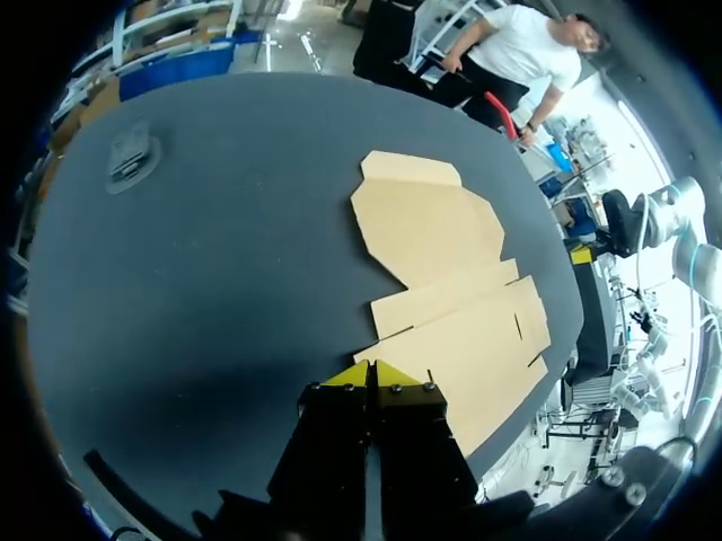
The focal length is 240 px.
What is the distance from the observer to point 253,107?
9.10 inches

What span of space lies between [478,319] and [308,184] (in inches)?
10.24

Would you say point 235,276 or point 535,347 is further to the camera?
point 535,347

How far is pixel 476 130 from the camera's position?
509mm

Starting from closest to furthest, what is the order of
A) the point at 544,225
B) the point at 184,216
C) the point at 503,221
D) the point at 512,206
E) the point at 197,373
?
the point at 197,373 → the point at 184,216 → the point at 503,221 → the point at 512,206 → the point at 544,225

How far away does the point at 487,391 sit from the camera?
0.838 ft

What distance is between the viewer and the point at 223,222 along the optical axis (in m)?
0.18

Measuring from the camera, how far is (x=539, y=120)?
0.82 metres

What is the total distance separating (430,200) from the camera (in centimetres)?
30.7

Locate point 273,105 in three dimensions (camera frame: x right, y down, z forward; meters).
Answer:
(-0.136, -0.243, 0.246)

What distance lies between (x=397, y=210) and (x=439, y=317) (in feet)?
0.44

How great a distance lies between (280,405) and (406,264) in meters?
0.19

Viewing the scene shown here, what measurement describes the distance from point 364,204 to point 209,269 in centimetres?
17.3

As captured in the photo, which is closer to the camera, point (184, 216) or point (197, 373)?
point (197, 373)

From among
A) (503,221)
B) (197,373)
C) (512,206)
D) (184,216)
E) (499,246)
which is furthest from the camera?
(512,206)

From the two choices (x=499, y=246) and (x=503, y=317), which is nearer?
(x=503, y=317)

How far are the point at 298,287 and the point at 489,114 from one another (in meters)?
1.21

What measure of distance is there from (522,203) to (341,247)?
1.634 feet

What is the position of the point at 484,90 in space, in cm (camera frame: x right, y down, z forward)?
(55.3, -91.8, 78.7)

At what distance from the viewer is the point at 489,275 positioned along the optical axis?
316mm

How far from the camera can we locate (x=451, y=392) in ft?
0.76

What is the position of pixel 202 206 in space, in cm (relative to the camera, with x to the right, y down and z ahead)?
(-15.9, -6.8, 17.6)

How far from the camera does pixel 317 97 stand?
0.29 meters
